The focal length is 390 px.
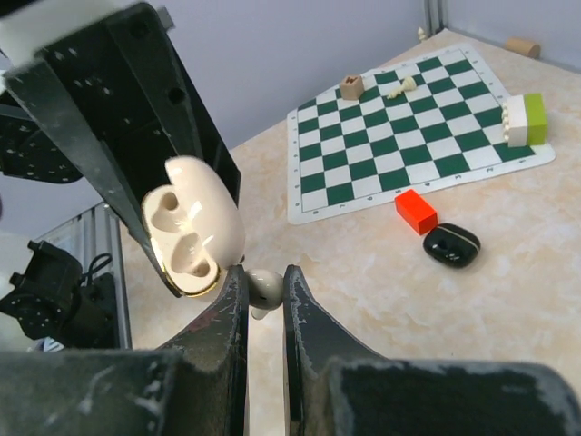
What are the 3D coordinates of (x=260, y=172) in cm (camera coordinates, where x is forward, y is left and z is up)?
(64.3, 5.0, 7.5)

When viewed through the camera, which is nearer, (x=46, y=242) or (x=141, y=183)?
(x=141, y=183)

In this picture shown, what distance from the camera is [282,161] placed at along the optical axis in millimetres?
643

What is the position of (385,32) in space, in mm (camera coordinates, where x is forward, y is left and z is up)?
(775, -186, 365)

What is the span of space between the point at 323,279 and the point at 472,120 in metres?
0.315

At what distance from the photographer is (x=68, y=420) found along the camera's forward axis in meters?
0.031

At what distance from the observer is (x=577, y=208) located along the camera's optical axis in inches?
16.31

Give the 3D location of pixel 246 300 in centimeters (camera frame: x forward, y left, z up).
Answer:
(10.6, 1.2, -2.2)

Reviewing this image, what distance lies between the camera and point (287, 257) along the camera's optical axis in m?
0.504

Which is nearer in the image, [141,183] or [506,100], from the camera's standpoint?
[141,183]

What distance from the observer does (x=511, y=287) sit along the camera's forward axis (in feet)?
1.257

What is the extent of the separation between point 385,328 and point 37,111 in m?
0.347

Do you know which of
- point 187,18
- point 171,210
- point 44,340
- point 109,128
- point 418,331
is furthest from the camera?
point 187,18

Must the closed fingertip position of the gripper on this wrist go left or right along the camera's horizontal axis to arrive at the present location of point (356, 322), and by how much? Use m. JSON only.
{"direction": "right", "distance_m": 0.076}

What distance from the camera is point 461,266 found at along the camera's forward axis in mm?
406

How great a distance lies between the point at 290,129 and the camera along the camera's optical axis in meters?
0.697

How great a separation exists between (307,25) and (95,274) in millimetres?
559

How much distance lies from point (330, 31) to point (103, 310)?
0.612 meters

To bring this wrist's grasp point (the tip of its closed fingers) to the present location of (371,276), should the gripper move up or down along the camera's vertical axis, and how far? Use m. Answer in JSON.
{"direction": "down", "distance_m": 0.044}

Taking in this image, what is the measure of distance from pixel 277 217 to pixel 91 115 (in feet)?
1.245

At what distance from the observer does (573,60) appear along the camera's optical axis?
577mm

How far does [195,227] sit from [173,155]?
8.8cm

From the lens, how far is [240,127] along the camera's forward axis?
30.18 inches

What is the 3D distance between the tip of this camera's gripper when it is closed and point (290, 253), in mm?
359

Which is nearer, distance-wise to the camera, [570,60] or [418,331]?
[418,331]

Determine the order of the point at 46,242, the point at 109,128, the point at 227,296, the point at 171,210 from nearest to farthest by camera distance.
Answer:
the point at 227,296 → the point at 171,210 → the point at 109,128 → the point at 46,242

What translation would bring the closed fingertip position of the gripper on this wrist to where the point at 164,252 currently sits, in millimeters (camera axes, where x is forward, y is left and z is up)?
(7, 43, 8)
